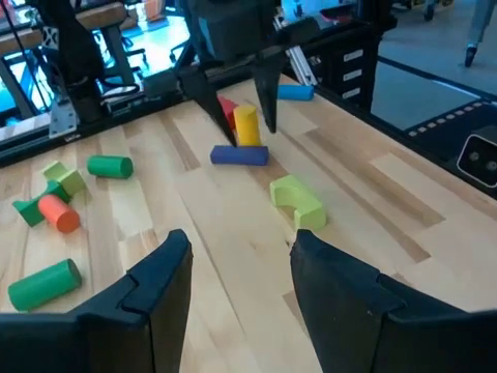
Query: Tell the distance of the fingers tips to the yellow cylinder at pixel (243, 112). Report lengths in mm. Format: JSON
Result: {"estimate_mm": 359}
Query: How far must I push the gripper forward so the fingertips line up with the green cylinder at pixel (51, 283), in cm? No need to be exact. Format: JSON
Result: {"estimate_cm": 18}
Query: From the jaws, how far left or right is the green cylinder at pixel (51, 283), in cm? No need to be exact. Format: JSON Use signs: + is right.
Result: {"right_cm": -17}
